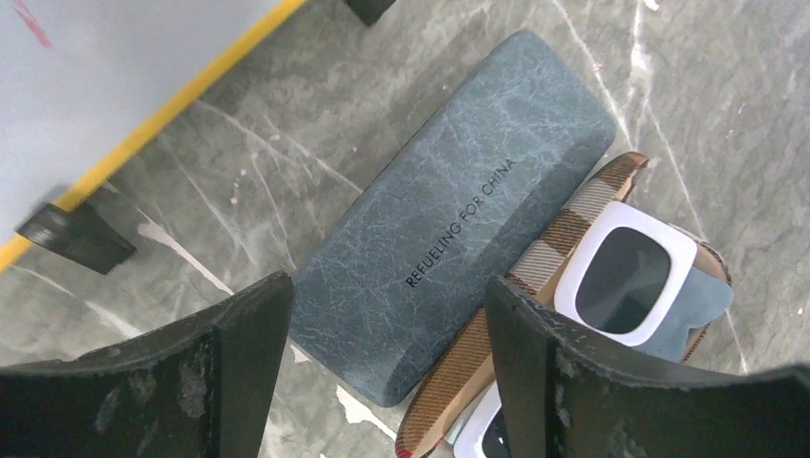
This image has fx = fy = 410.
the light-blue cloth near (704, 298) left-right offset (centimeters) ... right 14.1
end effector to the light-blue cloth near (704, 298) axial (centimeters) ... 1.3
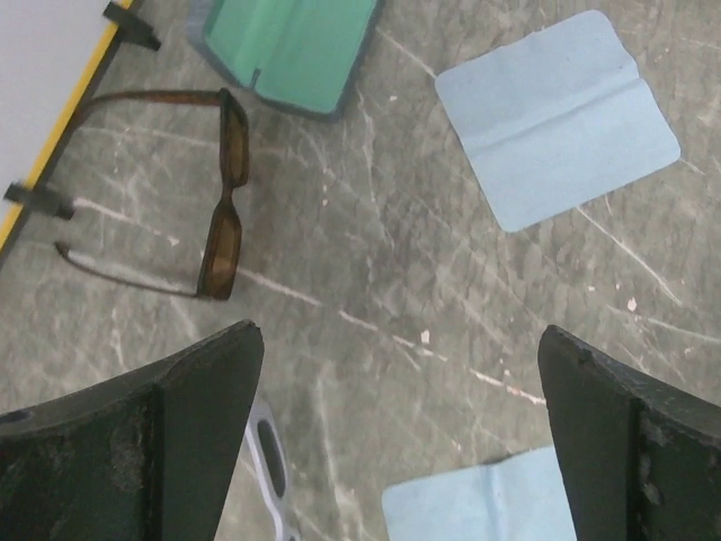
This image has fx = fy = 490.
the light-blue cloth near (553, 112) left-right offset (centimeters) ... right 10.2
end effector to the teal case near (284, 45) axial (centimeters) ... 28.0
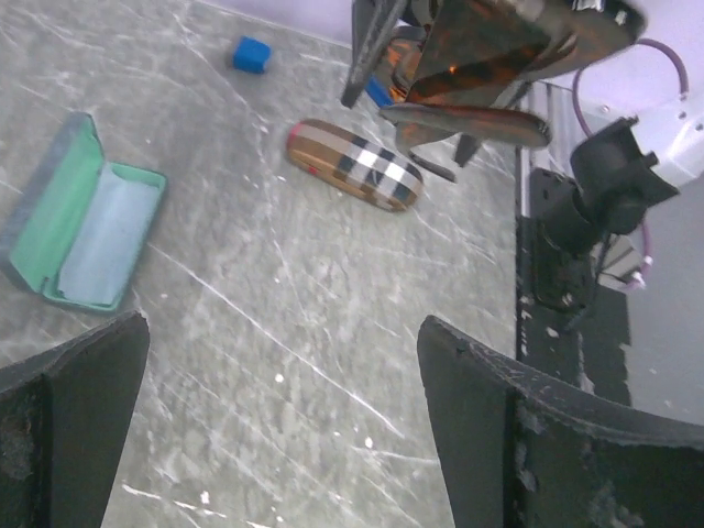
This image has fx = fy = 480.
the plaid case near (366, 171) left-right offset (centimeters) ... right 7.6
end effector to the plaid case near (366, 171) axial (centimeters) ... 32.6
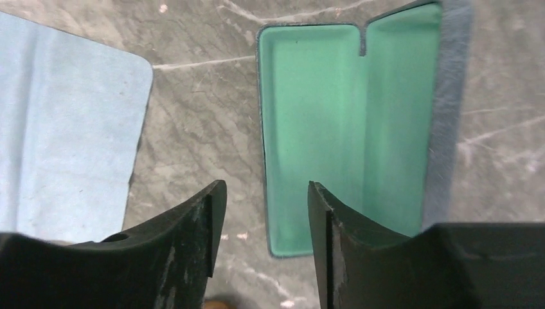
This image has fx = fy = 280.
the light-blue cloth near (76, 83) left-right offset (centimeters) ... left 11.9
end effector to the light-blue cloth near (76, 83) axial (centimeters) ... 6.1
